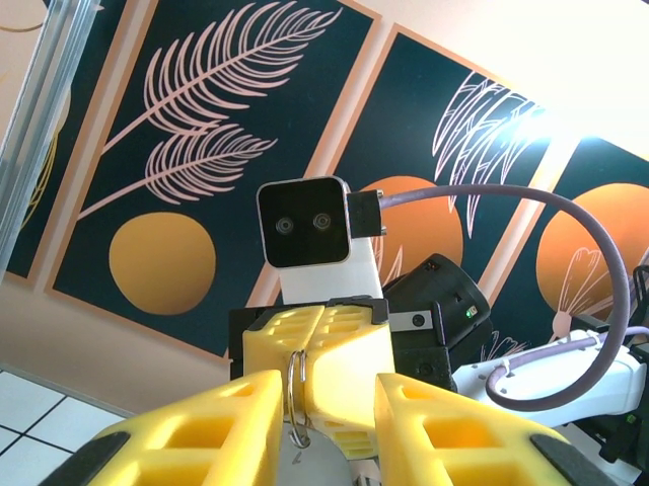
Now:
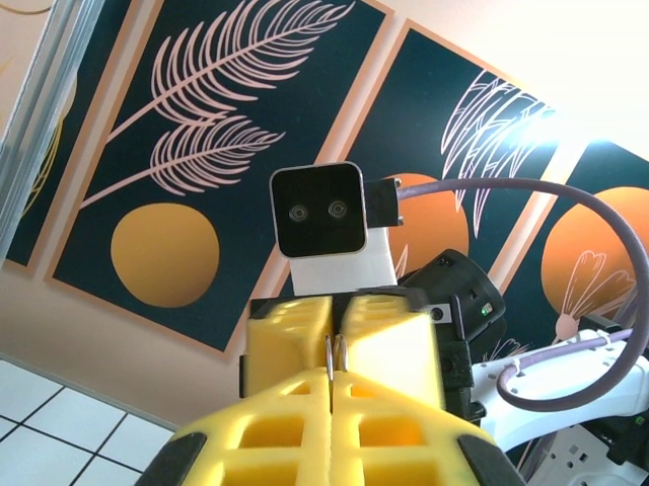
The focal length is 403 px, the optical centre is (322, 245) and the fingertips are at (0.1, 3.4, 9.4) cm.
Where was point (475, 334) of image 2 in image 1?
[460, 337]
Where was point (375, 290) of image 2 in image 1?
[347, 300]
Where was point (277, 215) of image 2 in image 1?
[264, 227]
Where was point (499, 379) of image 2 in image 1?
[488, 380]
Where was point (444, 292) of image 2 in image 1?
[428, 297]
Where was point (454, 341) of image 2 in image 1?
[435, 347]
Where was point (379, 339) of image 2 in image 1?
[341, 351]
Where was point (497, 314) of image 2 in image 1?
[482, 316]
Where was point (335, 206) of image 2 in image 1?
[319, 218]
